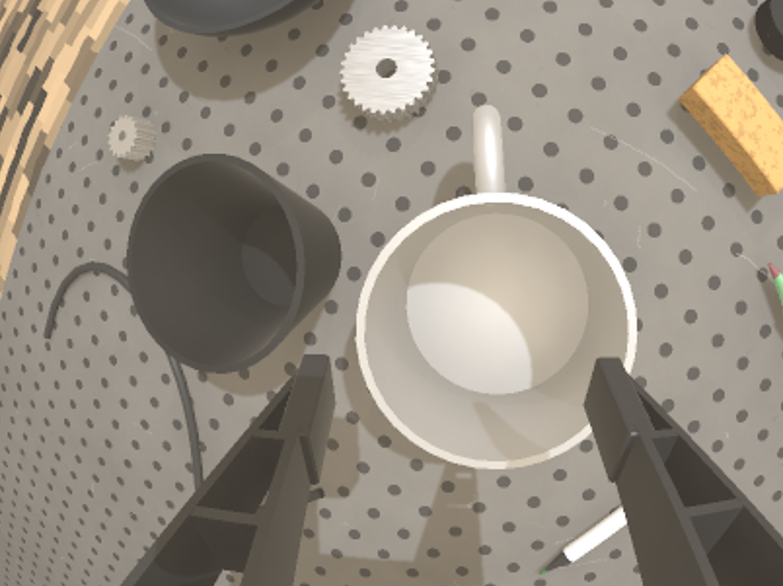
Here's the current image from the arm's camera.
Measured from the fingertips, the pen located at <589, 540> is 17.3 cm away.
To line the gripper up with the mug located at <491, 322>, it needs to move 2.1 cm right.
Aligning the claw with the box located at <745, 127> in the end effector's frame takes 13.5 cm right and 5.1 cm up.
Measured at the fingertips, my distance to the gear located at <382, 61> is 16.2 cm.
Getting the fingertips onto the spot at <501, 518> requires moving 3.1 cm right, 14.9 cm down and 5.7 cm forward.
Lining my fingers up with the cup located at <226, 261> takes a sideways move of 10.9 cm left.
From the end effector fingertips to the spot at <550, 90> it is 16.0 cm.
